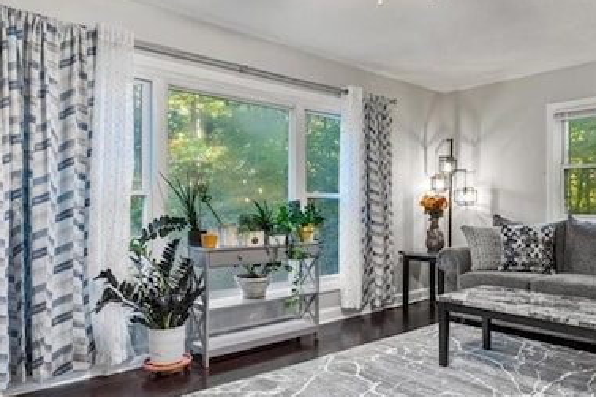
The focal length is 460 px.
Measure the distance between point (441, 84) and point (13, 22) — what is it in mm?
4054

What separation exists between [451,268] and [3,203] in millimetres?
3463

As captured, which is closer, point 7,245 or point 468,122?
point 7,245

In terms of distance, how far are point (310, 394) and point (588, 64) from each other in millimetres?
4071

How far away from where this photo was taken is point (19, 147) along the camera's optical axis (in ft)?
9.62

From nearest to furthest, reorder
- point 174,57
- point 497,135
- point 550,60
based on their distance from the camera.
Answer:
1. point 174,57
2. point 550,60
3. point 497,135

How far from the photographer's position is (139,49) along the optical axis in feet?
11.3

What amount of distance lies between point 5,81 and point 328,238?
2.83 m

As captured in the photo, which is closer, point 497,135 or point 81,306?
point 81,306

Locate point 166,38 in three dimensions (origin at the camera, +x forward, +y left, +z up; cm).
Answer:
(359, 93, 117)

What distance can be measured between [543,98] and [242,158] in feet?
10.5

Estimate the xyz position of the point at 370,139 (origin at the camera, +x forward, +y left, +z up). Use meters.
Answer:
(4.66, -0.76, 0.60)

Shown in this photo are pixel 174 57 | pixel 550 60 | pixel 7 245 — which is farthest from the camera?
pixel 550 60

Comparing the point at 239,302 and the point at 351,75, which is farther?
the point at 351,75

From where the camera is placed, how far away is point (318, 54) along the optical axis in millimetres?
4420

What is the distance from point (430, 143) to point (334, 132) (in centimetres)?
143

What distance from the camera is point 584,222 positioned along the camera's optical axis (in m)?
4.05

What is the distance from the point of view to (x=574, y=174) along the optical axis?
4440 mm

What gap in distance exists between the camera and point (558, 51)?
3992 millimetres

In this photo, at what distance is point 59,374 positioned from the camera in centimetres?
304

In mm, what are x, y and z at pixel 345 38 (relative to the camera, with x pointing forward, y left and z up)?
(3951, -426, 1363)

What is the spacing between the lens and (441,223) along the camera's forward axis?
5.50 meters

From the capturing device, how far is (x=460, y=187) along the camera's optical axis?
533cm
